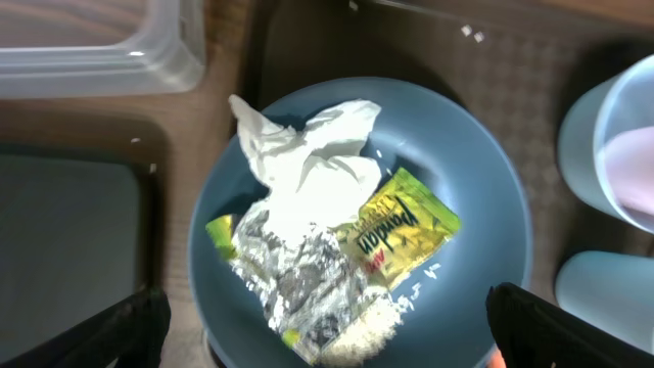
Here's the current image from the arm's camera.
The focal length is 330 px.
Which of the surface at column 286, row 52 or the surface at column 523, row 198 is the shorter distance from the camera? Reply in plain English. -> The nearer to the camera, of the surface at column 286, row 52 and the surface at column 523, row 198, is the surface at column 523, row 198.
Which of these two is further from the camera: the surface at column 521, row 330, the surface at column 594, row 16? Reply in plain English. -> Of the surface at column 521, row 330 and the surface at column 594, row 16, the one farther from the camera is the surface at column 594, row 16.
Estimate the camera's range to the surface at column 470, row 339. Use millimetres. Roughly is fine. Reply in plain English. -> The distance from the camera to the surface at column 470, row 339 is 210 millimeters.
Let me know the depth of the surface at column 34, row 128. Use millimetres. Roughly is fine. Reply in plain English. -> The depth of the surface at column 34, row 128 is 213 millimeters.
